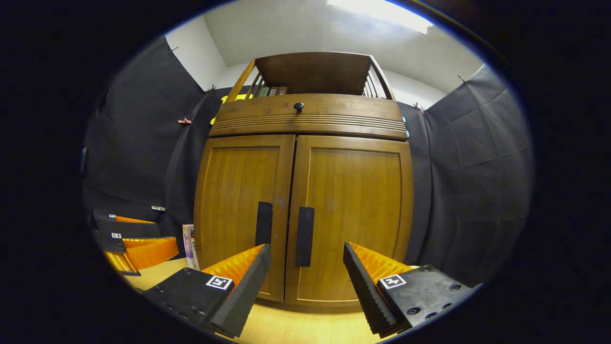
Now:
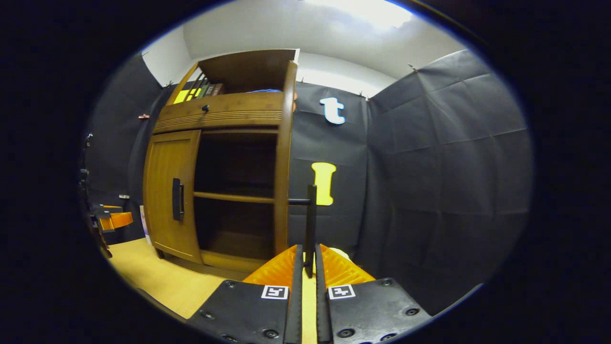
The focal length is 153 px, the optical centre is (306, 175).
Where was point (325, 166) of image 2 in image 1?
hidden
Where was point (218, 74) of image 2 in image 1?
[279, 77]
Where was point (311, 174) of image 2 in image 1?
hidden
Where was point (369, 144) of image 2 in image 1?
[432, 158]
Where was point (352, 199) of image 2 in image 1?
[419, 216]
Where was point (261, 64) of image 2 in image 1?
[331, 69]
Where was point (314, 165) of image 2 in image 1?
hidden
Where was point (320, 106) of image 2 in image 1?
hidden
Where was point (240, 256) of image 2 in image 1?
hidden
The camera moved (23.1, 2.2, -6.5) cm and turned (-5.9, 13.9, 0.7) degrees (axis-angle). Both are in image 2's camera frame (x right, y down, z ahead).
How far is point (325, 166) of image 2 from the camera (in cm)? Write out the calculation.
Match in image 1: hidden, so can't triangulate
Depth by eye: about 107.4 cm
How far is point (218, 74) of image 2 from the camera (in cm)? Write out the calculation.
Match in image 1: (279, 77)
Lens distortion: too large to triangulate
Depth by eye: about 62.5 cm
